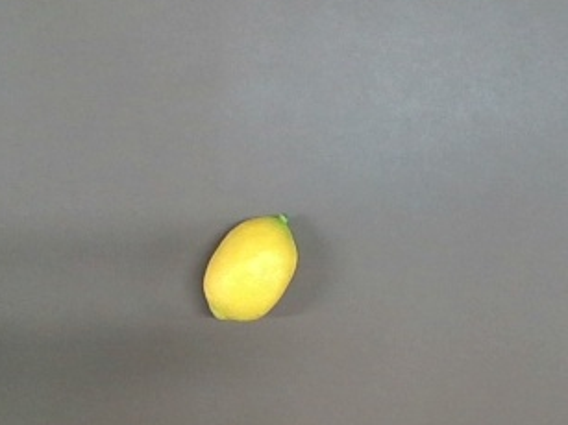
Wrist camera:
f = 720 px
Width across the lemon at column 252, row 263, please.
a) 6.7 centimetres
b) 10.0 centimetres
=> a)
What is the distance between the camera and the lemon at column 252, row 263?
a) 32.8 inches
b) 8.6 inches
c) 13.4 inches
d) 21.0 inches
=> d)
